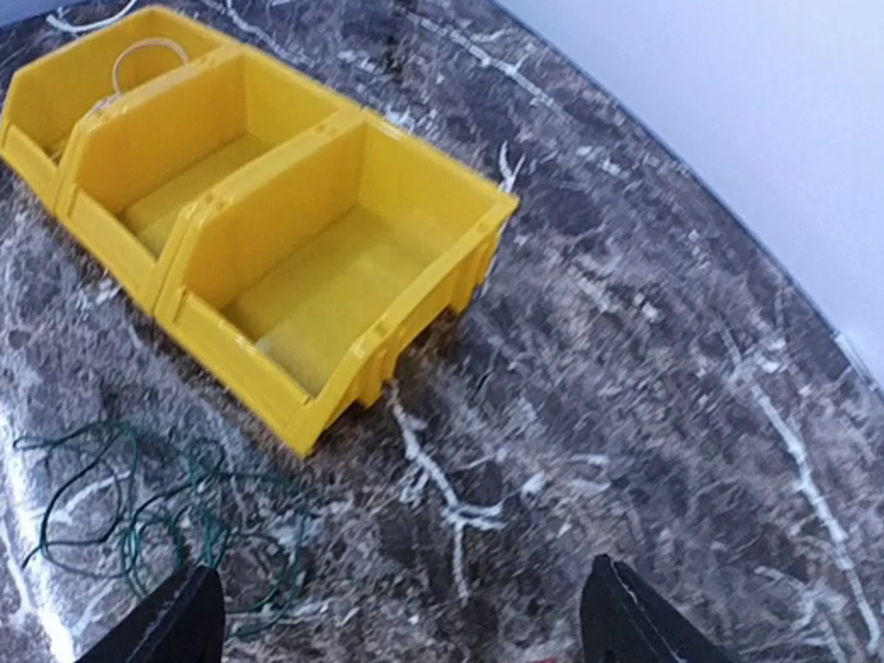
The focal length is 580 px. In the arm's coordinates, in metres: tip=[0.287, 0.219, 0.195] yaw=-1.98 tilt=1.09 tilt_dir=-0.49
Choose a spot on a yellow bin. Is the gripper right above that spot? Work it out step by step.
Yellow bin: pixel (289, 233)
Going straight down, the gripper lands at: (347, 645)
Error right in the picture ≈ -0.048 m
Error up in the picture ≈ 0.235 m
Picture right, in the arm's axes = (cos(yaw), sin(yaw)) = (cos(-1.98), sin(-1.98)) = (-0.398, -0.917)
Picture up, in the arm's axes = (-sin(yaw), cos(yaw)) = (0.917, -0.398)
Move = error right · picture right + error up · picture up = -0.048 · (-0.398, -0.917) + 0.235 · (0.917, -0.398) = (0.235, -0.050) m
New position = tip + move = (0.287, 0.219) + (0.235, -0.050) = (0.522, 0.169) m
Distance to move = √(0.235² + (-0.050)²) = 0.240 m
Lined up (within 0.02 m)? 0.240 ≥ 0.02, so no
